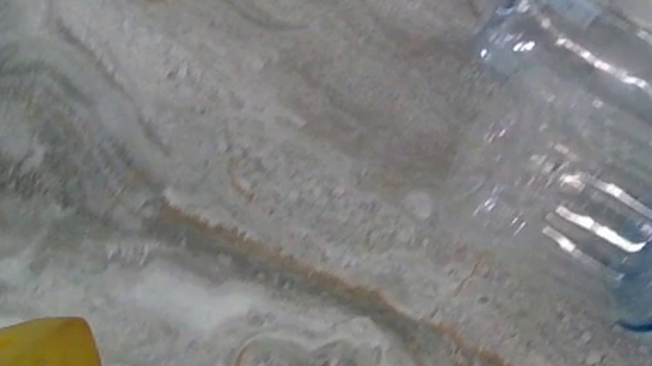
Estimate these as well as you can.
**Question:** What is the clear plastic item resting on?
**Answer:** It is resting on the veined, stone-patterned surface.

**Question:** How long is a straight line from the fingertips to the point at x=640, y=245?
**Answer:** 12.2 cm

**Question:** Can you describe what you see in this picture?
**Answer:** I see a grey stone-patterned surface with brownish veins, part of a clear plastic bottle with a bit of blue at the right, and a yellow object poking in at the lower left corner.

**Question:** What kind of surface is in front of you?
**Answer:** It is a grey and whitish marble-look surface with brown streaks.

